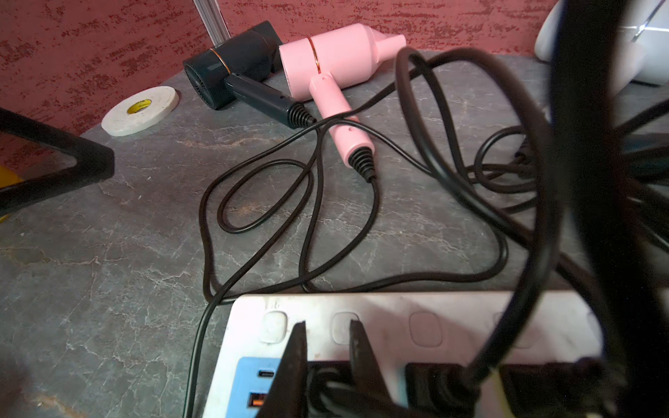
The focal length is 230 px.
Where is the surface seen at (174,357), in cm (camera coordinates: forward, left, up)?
(16.3, 10.8, -9.9)

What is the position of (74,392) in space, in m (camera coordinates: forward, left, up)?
(0.161, 0.176, -0.120)

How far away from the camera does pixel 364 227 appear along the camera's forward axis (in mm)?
194

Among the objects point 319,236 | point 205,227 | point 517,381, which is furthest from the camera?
point 205,227

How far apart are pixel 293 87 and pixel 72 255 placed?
0.946 feet

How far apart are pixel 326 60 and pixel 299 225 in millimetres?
197

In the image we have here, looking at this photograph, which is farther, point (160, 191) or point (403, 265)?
point (160, 191)

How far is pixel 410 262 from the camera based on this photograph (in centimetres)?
17.4

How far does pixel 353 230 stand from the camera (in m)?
0.198

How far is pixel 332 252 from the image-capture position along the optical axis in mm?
190

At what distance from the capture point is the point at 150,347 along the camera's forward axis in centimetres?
17.0

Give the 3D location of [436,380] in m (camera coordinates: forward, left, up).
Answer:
(0.088, -0.040, -0.061)

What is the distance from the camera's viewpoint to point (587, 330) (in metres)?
0.111

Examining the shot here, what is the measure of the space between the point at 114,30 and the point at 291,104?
1.451 ft

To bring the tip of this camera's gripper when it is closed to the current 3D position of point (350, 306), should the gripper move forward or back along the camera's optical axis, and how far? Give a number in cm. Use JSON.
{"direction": "forward", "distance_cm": 4.0}

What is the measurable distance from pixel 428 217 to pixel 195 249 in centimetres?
20.7

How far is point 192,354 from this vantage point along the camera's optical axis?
5.92 inches

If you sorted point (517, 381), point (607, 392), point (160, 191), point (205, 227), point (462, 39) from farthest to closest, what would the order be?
1. point (462, 39)
2. point (160, 191)
3. point (205, 227)
4. point (517, 381)
5. point (607, 392)

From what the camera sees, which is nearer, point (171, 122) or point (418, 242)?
point (418, 242)

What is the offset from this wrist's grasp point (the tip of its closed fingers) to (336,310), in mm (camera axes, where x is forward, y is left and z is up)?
(39, -3, -6)

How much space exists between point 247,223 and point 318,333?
0.423ft

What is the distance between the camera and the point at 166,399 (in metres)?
0.149

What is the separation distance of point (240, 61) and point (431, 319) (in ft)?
1.253

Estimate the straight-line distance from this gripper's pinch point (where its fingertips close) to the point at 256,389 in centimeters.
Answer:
5.8

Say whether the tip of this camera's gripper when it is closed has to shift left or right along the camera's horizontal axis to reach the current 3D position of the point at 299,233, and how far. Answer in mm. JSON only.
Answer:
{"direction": "left", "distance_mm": 27}

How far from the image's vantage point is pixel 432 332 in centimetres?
12.1

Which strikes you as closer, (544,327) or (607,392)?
(607,392)
